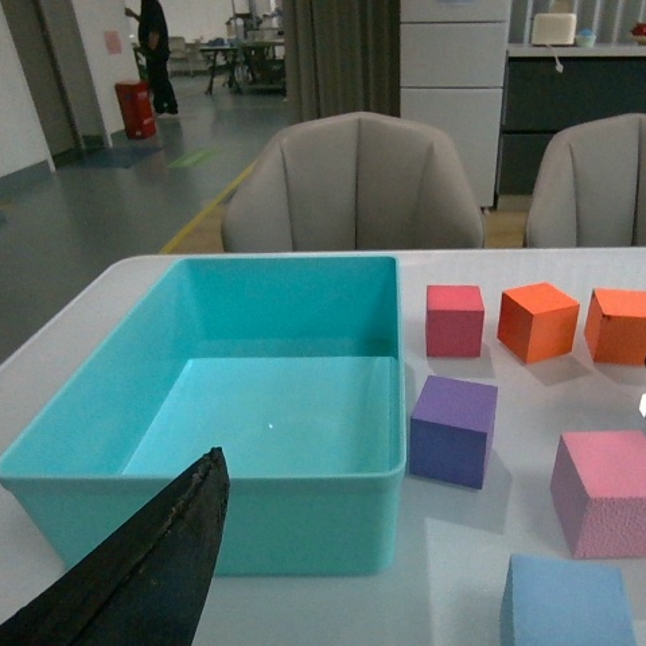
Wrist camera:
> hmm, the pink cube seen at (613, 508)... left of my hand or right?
My answer: right.
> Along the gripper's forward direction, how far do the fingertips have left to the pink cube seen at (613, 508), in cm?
15.6 cm.
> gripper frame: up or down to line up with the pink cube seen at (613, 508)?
Move down.
